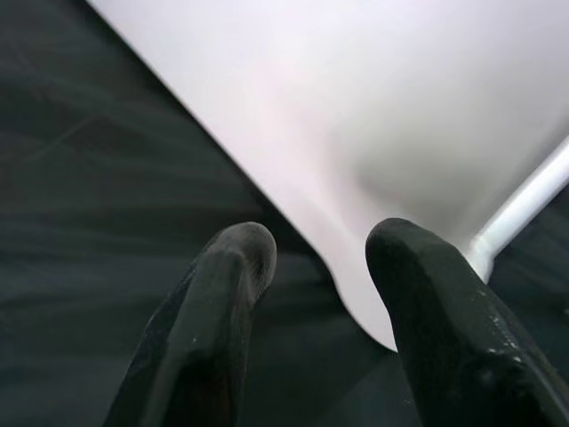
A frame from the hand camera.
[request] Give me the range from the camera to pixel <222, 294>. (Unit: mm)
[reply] About 64 mm.
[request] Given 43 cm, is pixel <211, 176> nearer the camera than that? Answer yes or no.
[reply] Yes.
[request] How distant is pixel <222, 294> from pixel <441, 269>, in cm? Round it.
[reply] About 4 cm.
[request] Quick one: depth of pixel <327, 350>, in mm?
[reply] 173 mm, roughly.
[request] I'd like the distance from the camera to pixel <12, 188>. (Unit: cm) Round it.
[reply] The camera is 21 cm from pixel <12, 188>.
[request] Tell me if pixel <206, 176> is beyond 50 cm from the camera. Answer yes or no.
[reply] No.
